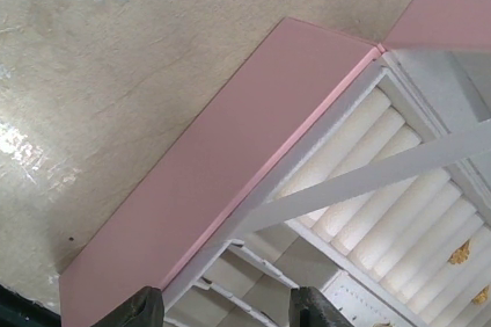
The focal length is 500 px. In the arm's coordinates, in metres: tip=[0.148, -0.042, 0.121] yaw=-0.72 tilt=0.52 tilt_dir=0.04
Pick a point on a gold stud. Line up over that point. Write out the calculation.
Gold stud: pixel (461, 254)
Going straight down, the gripper lands at: (189, 224)
Gap right in the image ≈ 0.139 m
Gap up in the image ≈ -0.045 m
Image right, in the arm's axes = (cos(yaw), sin(yaw)) = (cos(-0.72), sin(-0.72)) = (0.752, -0.659)
Image up, in the arm's axes = (-sin(yaw), cos(yaw)) = (0.659, 0.752)
Move = gap right × image right + gap up × image up = 0.139 × (0.752, -0.659) + (-0.045) × (0.659, 0.752) = (0.075, -0.125) m
New position = tip + move = (0.148, -0.042) + (0.075, -0.125) = (0.223, -0.167) m
Length of the move = √(0.075² + (-0.125)²) = 0.146 m
Lined up before the move (within 0.02 m)? 0.146 ≥ 0.02, so no
